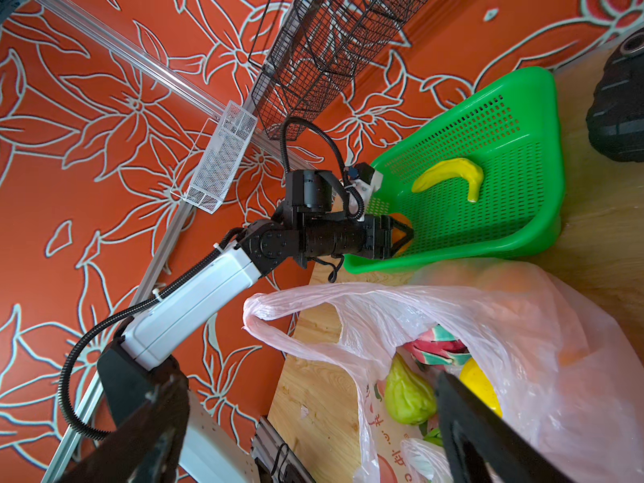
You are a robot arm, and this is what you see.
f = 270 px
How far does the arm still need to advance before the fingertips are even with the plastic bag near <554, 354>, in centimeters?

8

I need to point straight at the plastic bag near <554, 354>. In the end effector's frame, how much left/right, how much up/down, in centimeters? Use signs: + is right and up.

(19, -9)

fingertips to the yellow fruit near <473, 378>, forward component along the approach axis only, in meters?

0.13

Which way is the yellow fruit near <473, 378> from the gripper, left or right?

right

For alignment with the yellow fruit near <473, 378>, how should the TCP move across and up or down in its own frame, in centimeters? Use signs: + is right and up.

(17, -17)

